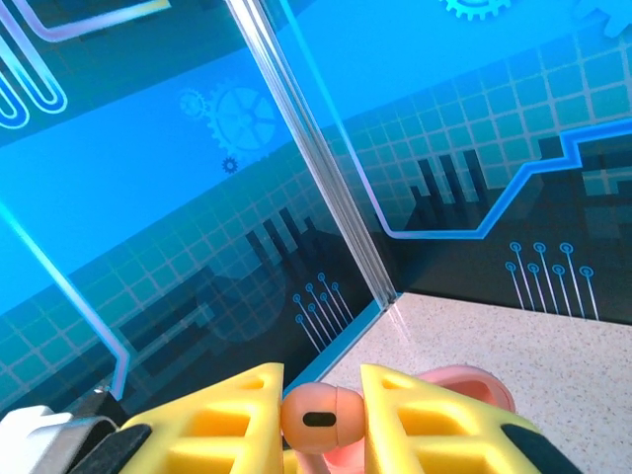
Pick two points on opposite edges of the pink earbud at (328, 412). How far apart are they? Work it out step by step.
Actual size ≈ 1.7 cm
Edges: (293, 448), (351, 390)
Size in the image = √((351 - 293)² + (448 - 390)²) = 82 px
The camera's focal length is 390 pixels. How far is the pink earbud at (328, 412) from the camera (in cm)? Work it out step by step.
Depth = focal length × actual size / size in the image = 390 × 1.7 / 82 = 8.1 cm
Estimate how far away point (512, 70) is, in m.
0.477
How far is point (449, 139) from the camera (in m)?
0.592
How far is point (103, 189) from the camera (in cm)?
59.5
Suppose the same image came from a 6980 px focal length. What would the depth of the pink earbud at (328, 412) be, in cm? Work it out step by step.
Depth = focal length × actual size / size in the image = 6980 × 1.7 / 82 = 144.7 cm
